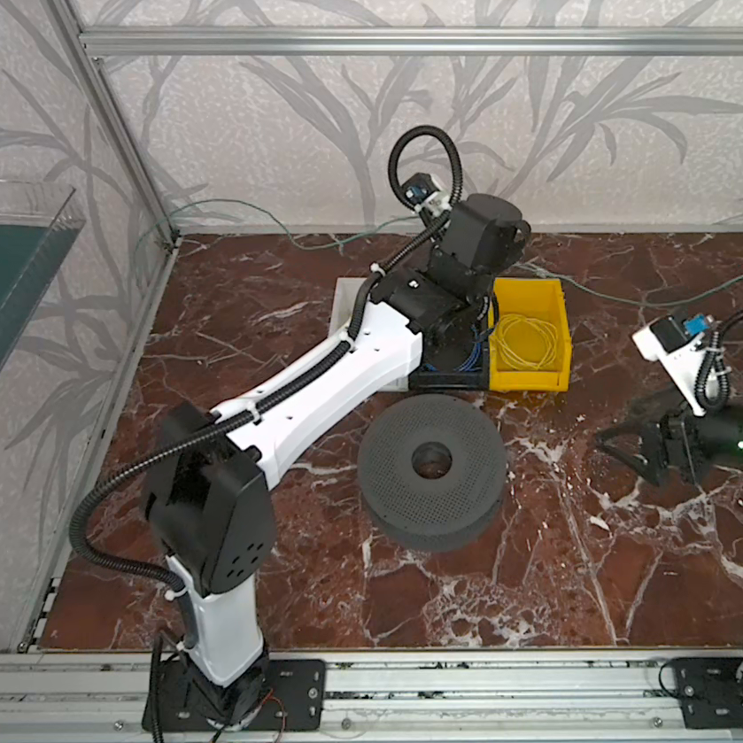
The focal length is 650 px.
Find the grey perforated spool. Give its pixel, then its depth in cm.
(432, 469), 93.1 cm
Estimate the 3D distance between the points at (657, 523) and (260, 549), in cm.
58.7
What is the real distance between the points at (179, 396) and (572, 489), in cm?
61.3
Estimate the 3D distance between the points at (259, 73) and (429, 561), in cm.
76.7
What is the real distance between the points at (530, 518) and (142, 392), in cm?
62.4
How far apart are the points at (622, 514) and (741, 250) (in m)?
0.586
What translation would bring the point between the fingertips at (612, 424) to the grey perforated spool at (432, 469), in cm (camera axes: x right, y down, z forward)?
-19.1, 12.0, 26.4
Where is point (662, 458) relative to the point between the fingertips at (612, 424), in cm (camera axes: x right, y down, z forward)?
2.1, 1.0, -9.5
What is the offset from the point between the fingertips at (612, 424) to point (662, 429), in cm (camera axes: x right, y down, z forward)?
1.9, -1.7, -10.1
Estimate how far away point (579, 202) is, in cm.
123.8
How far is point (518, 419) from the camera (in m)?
0.991
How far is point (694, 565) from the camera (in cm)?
85.1
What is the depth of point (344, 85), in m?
1.048
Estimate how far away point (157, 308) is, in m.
1.131
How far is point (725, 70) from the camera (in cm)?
103.7
